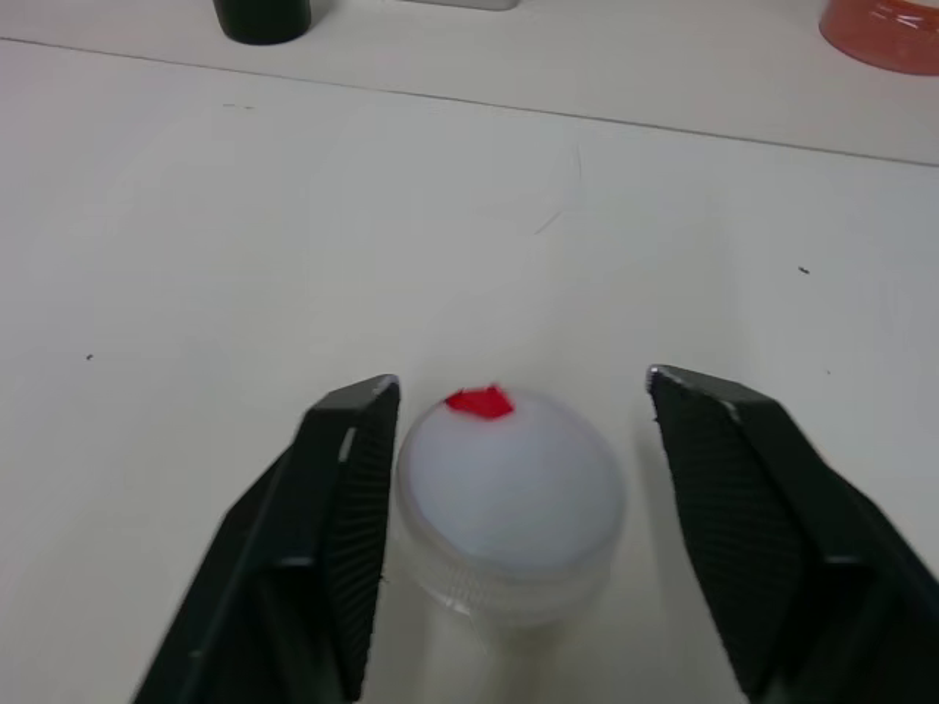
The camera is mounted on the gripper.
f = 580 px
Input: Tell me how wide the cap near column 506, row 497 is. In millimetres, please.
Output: 36 millimetres
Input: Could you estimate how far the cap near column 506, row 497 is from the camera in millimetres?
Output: 88 millimetres
